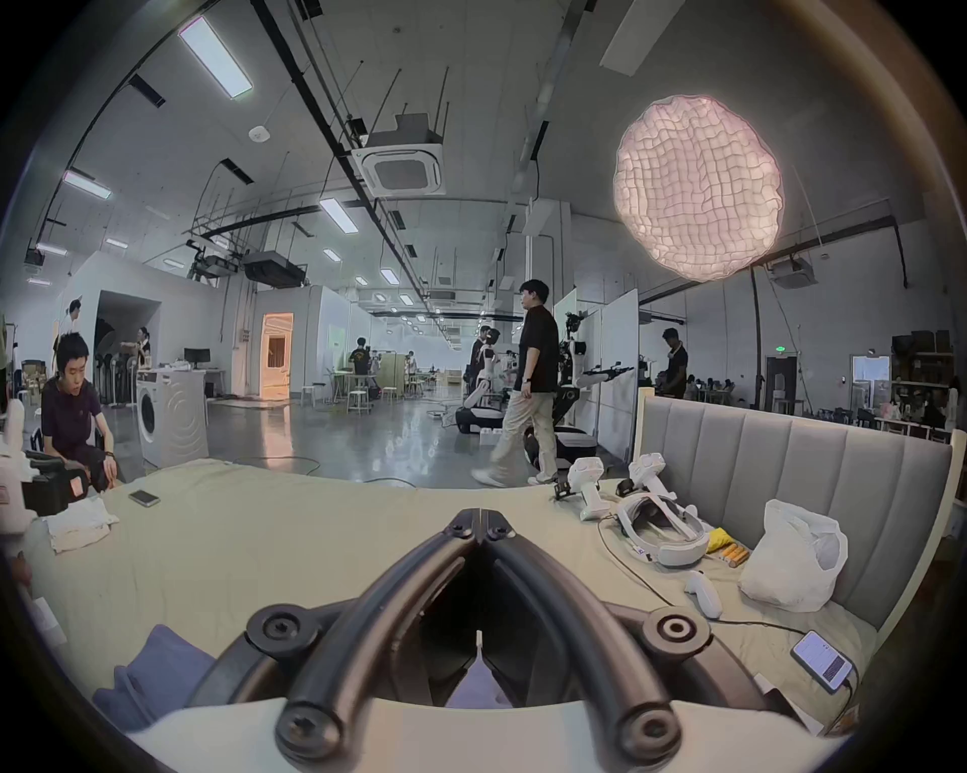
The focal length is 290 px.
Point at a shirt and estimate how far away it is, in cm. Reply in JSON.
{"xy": [539, 334], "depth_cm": 217.6}
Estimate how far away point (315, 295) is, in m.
5.925
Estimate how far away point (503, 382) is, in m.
4.115
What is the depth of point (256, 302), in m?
5.691
